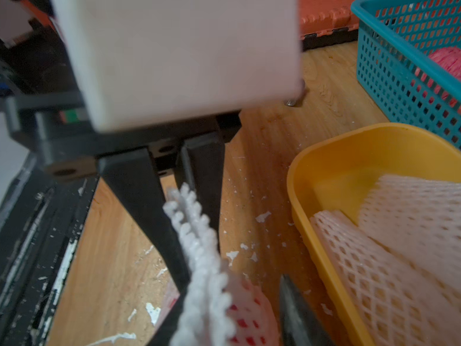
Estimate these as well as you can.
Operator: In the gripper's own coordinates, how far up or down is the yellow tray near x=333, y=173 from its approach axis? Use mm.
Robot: down by 23
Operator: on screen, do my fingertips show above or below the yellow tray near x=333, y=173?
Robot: below
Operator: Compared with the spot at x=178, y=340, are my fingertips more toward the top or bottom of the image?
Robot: top
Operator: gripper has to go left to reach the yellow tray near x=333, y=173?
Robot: no
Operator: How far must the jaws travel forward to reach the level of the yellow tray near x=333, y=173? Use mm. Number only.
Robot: 157
